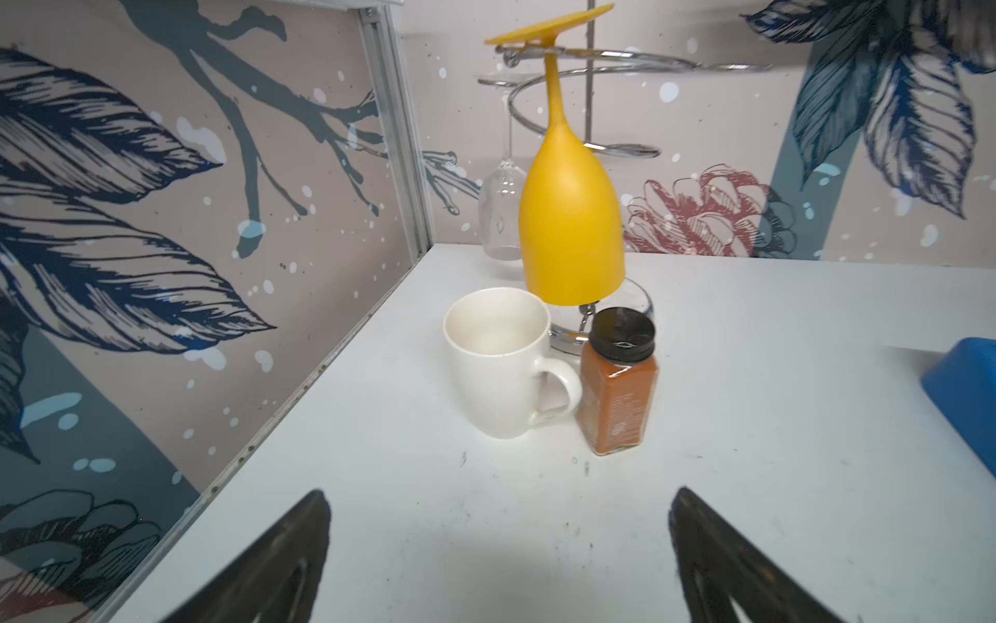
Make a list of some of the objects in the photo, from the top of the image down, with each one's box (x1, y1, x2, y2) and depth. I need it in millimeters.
yellow wine glass: [485, 4, 625, 306], 240 mm
white mug: [443, 287, 582, 439], 306 mm
spice jar: [576, 307, 658, 455], 234 mm

